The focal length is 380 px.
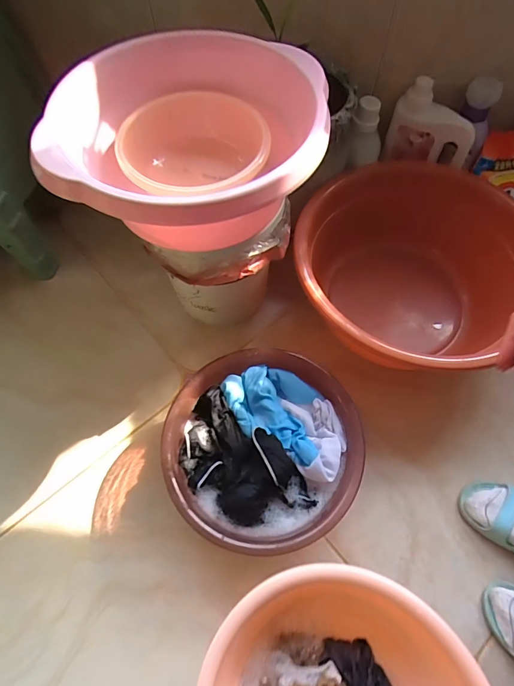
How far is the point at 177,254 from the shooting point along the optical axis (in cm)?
58.0

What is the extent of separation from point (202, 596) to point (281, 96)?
77.4cm

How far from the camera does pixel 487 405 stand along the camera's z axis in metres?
0.722

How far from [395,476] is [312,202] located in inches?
20.95

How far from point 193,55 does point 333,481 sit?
0.691m

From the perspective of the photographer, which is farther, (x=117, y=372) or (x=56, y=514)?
(x=117, y=372)

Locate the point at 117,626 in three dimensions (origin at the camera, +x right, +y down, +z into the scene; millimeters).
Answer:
(-211, 428, 572)

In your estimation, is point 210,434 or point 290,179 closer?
point 290,179

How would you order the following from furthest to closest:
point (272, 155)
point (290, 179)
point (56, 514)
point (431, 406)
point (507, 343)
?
point (431, 406) → point (56, 514) → point (272, 155) → point (290, 179) → point (507, 343)

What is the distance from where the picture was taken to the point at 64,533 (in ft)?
2.079

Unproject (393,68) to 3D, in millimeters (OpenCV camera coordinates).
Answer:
(274, -552, 762)

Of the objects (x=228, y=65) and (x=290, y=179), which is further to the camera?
(x=228, y=65)

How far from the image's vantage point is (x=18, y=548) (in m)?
0.621

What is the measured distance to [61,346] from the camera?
81.0 centimetres

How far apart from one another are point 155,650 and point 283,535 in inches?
10.00

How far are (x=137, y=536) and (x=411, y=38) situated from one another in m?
0.970

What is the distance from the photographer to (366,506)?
2.182ft

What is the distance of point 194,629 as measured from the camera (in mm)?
578

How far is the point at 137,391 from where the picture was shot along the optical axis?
767 millimetres

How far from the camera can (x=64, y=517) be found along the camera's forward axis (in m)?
0.645

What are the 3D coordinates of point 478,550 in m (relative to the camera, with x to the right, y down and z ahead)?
(0.364, 0.340, 0.622)

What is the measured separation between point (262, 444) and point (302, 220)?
435 mm

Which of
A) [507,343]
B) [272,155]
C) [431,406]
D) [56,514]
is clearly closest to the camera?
[507,343]
